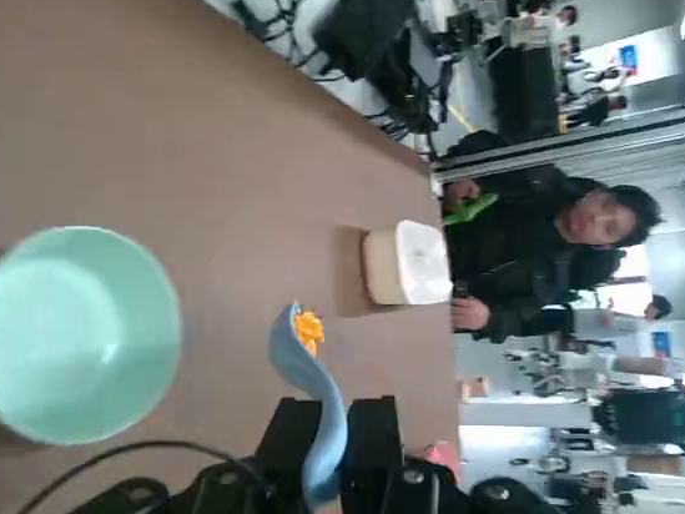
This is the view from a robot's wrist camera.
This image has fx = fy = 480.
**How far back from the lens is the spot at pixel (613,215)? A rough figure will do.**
1.3 metres

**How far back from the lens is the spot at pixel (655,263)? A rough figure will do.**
6.3 metres

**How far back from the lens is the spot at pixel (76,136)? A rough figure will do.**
0.3 metres

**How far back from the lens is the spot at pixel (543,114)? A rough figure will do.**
5.8 metres

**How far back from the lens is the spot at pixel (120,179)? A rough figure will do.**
0.4 metres

